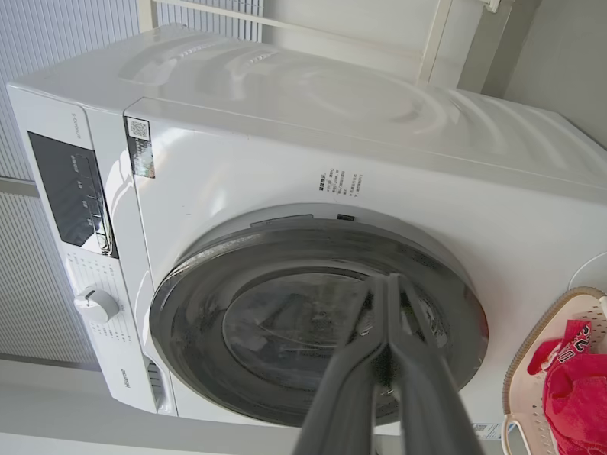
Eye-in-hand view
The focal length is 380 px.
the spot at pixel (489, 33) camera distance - 107.7 centimetres.
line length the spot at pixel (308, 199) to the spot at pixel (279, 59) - 39.4 centimetres.
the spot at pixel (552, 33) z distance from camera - 84.7 centimetres.
